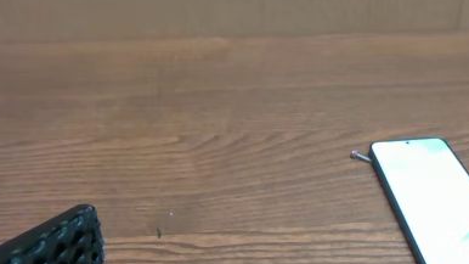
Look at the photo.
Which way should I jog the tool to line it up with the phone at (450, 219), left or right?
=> right
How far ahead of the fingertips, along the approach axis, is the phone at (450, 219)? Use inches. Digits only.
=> 5.9
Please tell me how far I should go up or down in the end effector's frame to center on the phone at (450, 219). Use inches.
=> 5.7 down
